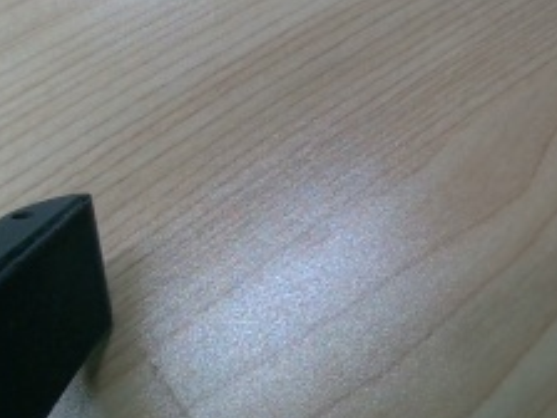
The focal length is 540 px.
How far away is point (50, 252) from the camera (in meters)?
0.074

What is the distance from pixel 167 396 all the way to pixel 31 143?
0.059 m

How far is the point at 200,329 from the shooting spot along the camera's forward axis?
9.5cm

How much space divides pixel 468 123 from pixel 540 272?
0.111ft

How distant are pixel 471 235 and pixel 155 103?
0.069 m

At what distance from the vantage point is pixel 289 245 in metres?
0.100

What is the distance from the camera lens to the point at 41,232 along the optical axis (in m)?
0.074

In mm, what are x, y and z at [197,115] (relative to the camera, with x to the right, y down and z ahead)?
(-16, -19, 114)

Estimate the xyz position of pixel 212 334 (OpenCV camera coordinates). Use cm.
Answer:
(-1.1, 2.2, 9.4)

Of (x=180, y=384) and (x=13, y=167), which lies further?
(x=13, y=167)

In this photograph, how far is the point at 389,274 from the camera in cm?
9.6

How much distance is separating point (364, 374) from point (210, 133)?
5.6 cm

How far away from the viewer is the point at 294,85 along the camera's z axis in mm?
115

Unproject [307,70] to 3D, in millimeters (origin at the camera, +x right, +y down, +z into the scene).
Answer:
(6, -29, 117)

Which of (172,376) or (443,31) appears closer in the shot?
(172,376)

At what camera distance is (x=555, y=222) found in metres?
0.097

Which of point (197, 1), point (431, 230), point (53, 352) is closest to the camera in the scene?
point (53, 352)

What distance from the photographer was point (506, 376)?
8.7cm

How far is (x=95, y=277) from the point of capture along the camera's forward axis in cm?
8.4

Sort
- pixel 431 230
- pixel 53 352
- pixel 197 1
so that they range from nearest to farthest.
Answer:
pixel 53 352 → pixel 431 230 → pixel 197 1

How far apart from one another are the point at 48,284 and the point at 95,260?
0.037 feet

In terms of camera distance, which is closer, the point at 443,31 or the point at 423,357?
the point at 423,357
